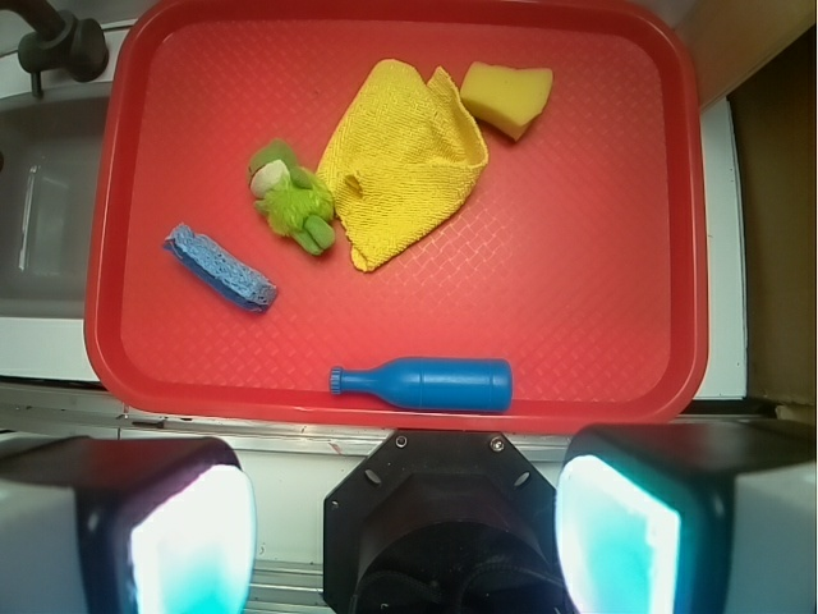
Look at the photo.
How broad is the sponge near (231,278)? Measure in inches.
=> ~0.9 inches
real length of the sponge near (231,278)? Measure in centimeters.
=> ~7.5 centimeters
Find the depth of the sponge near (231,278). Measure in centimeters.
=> ~25.8 centimeters
